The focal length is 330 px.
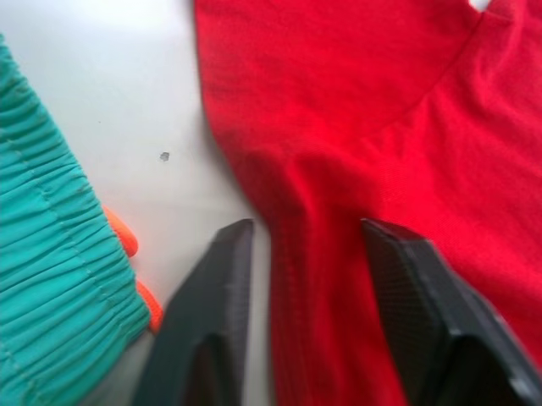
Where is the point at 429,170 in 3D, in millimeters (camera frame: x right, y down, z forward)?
(54, -11, 112)

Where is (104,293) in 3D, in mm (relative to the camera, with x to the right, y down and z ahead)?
(-41, 23, 81)

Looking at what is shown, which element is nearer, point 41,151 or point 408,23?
point 41,151

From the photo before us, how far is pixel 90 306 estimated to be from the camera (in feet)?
0.257

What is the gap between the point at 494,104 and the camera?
0.125 meters

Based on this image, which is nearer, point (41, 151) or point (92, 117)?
point (41, 151)

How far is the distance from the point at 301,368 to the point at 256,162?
0.058 m

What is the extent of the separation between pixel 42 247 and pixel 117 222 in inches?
0.79

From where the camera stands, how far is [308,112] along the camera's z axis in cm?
11.4

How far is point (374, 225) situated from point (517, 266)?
0.172 feet

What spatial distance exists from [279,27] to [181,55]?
40 mm

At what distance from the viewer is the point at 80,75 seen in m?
0.115

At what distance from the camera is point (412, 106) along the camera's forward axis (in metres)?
0.122

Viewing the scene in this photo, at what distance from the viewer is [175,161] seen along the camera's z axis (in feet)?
0.363

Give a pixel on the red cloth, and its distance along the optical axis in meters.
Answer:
(313, 279), 0.090 meters

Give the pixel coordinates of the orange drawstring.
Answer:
(128,245)

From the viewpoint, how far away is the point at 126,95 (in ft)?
0.388

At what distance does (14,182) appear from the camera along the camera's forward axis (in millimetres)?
75
